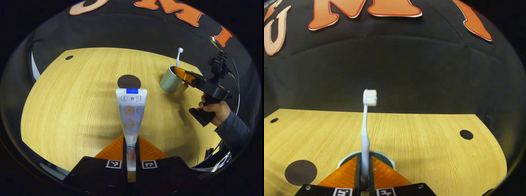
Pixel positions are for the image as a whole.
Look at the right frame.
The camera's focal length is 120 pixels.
### What distance is the spot at pixel (399, 188) from the camera at? Reply in plain English.
That's 6.0 cm.

### Less than 13 cm from the camera: is that where the spot at pixel (326, 181) is? Yes or no?
Yes

### How far is it from the spot at pixel (440, 144) over to the spot at pixel (300, 143)? Reply in plain English.
Straight line: 39.9 cm.

### Which one is deeper in the image, the spot at pixel (398, 164) or the spot at pixel (360, 65)? Reply in plain English.
Farther: the spot at pixel (360, 65)

### How far away from the viewer does the spot at pixel (440, 144) sit? Reply in plain English.
The camera is 25.4 cm from the spot at pixel (440, 144).

